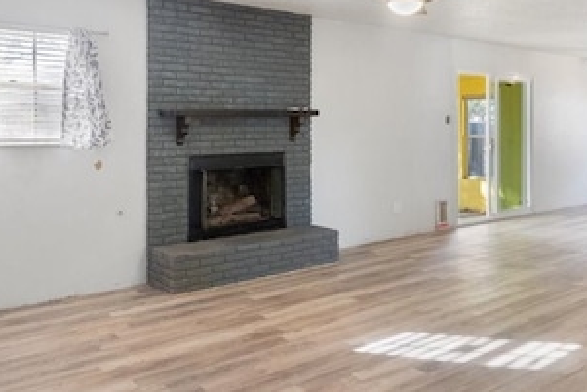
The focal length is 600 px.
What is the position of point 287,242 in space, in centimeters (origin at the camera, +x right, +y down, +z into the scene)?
(-3, 42, 570)

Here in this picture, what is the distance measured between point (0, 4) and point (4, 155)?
3.69 ft

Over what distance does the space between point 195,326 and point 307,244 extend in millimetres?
1763

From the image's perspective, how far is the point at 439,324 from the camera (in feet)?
13.4

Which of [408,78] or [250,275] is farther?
[408,78]

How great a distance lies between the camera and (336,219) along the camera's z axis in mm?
6695

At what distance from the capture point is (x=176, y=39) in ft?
18.0

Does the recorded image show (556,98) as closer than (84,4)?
No

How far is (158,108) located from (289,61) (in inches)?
58.1

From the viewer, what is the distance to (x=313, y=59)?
6.33m

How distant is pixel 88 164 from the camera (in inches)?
204

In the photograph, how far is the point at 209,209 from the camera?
19.4 ft

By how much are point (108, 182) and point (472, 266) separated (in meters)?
3.41

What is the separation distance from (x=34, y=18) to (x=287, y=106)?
2417 millimetres

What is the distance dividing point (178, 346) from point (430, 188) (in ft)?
14.7

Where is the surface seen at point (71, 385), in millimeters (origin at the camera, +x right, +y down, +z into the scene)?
(-1147, 982, 3427)

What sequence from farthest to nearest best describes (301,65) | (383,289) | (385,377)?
(301,65), (383,289), (385,377)

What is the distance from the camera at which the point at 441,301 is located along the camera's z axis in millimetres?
4644

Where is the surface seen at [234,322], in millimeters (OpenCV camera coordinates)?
(-382, 865, 4328)

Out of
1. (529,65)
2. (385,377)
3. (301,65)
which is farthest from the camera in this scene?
(529,65)

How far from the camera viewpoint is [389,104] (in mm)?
7023

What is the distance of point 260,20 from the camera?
593cm

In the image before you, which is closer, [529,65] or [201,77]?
[201,77]
